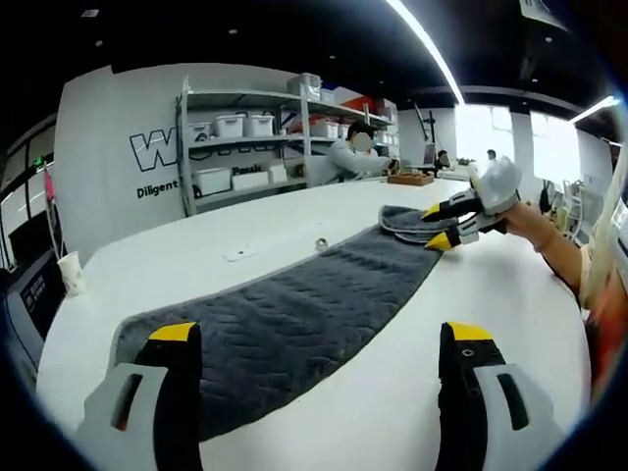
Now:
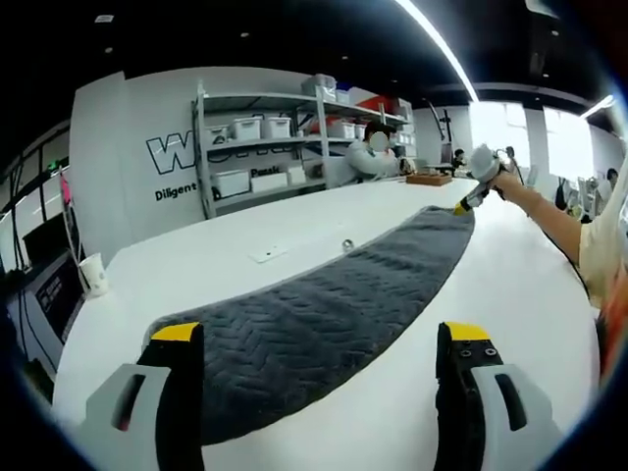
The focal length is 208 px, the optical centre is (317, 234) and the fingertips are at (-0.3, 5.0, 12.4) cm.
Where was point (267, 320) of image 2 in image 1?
[232, 321]
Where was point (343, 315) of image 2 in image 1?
[311, 317]
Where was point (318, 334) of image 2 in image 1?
[283, 337]
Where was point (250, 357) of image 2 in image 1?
[212, 361]
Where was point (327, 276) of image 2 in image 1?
[297, 276]
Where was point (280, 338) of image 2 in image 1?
[244, 340]
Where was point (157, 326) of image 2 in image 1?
[128, 325]
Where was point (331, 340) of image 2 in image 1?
[296, 343]
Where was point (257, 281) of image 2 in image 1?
[226, 280]
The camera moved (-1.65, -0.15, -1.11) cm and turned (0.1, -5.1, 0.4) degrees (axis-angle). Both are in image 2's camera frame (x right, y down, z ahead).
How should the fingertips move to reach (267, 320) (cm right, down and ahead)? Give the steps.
Match in image 1: (232, 321)
Lens distortion: too large to triangulate
Estimated depth ≈ 21.4 cm
Right of the camera ≈ -5.6 cm
Down from the camera ≈ 9.5 cm
From the fingertips = (right, down, depth) − fingertips = (-5.6, 9.5, 21.4) − (-0.3, 5.0, 12.4) = (-5.3, 4.5, 9.0) cm
Between the fingers? no
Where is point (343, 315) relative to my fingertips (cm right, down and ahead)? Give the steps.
Match in image 1: (311, 317)
Lens distortion: too large to triangulate
Estimated depth ≈ 21.2 cm
Right of the camera ≈ 2.8 cm
Down from the camera ≈ 8.7 cm
From the fingertips = (right, down, depth) − fingertips = (2.8, 8.7, 21.2) − (-0.3, 5.0, 12.4) = (3.1, 3.7, 8.8) cm
Between the fingers? no
